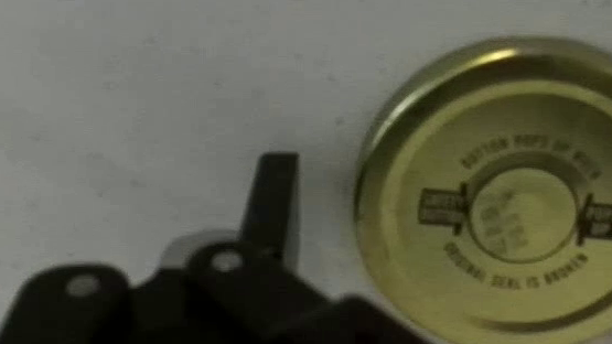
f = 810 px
Work out how far pixel (x=559, y=315) is from the camera's viewpoint. Measure in inches.
6.5 inches.
depth from camera for pixel (x=332, y=257)
Measure in inches.
6.9 inches.
Checking: how far is pixel (x=599, y=309) from my camera right now (inches)?
6.4 inches.
Please report the distance between the lens and pixel (x=581, y=87). Measure in inches.
5.6 inches.
Would you say pixel (x=319, y=326) or pixel (x=25, y=47) is farther from the camera?
Pixel (x=25, y=47).
Camera distance of pixel (x=15, y=165) (inches)?
6.8 inches.
